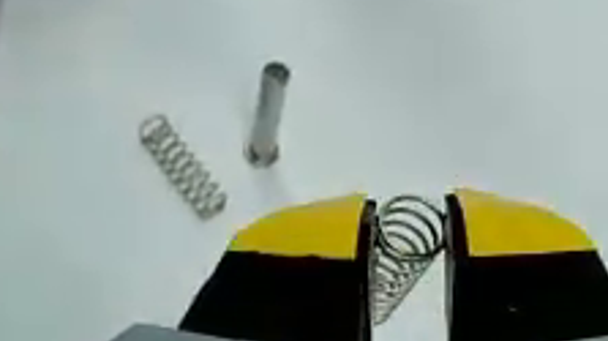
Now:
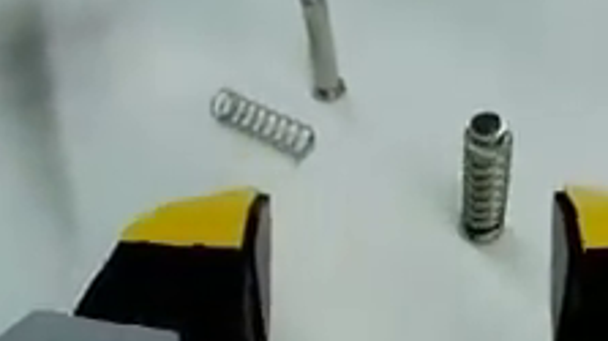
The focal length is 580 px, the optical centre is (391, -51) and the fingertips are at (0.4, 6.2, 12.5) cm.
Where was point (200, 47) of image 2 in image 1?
[154, 57]
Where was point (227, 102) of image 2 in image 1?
[158, 131]
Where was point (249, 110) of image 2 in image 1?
[174, 150]
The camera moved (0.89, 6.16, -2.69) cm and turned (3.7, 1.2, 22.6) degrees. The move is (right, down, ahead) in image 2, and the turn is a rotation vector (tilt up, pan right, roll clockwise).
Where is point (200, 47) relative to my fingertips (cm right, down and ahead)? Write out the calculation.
Same point in image 1: (154, 57)
Lens distortion: large, but it mostly cancels out here
Corrected for the turn = (154, 57) rotated by (-3.7, -1.2, -22.6) degrees = (204, 184)
Disparity in y = 184 − 47 = 137 px
Pixels from centre = 184 − (-51) = 235 px
Depth = (focal length × move down − pixels from centre × move ahead) ÷ disparity = (580 × 6.16 − 235 × (-2.69)) ÷ 137 = (3572.8 − (-632.15)) ÷ 137 = 4204.95 ÷ 137 = 30.7 cm
Right of the camera ≈ -10.7 cm
Down from the camera ≈ 5.5 cm
Offset = (right, down, depth) − fingertips = (-10.7, 5.5, 30.7) − (0.4, 6.2, 12.5) = (-11.1, -0.7, 18.2) cm
Is that point where the fingertips would close? no
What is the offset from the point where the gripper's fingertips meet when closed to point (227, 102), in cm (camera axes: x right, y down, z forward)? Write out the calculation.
Same point in image 1: (158, 131)
Lens distortion: too large to triangulate
Depth ≈ 25.6 cm
Right of the camera ≈ -7.7 cm
Down from the camera ≈ 7.1 cm
Offset = (right, down, depth) − fingertips = (-7.7, 7.1, 25.6) − (0.4, 6.2, 12.5) = (-8.1, 0.9, 13.1) cm
Is that point where the fingertips would close? no
